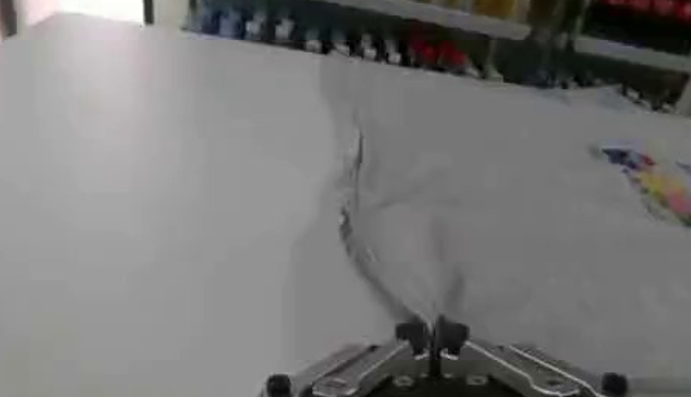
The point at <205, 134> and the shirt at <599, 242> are 290 mm apart.
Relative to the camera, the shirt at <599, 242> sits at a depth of 337 mm.
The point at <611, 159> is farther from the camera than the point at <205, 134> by 87 mm.
